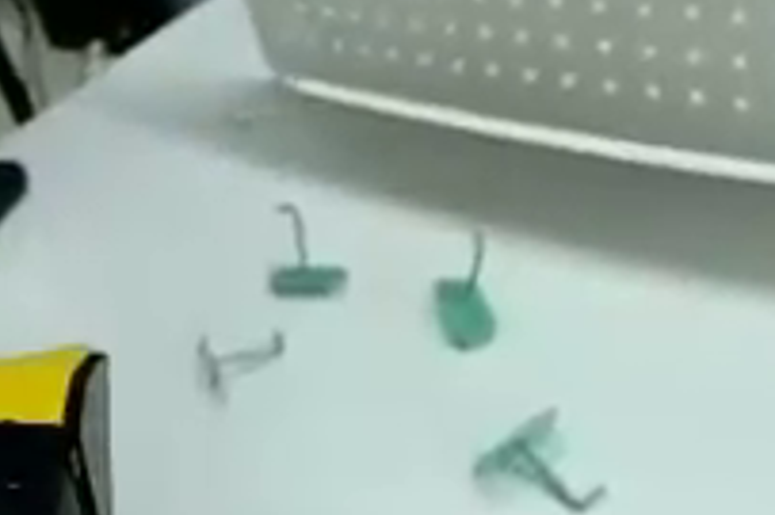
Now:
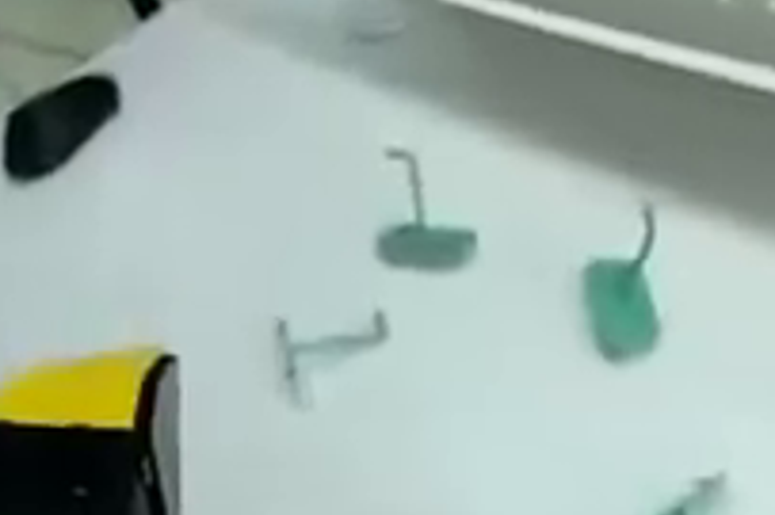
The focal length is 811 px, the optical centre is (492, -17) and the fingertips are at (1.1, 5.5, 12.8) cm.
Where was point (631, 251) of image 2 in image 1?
[467, 268]
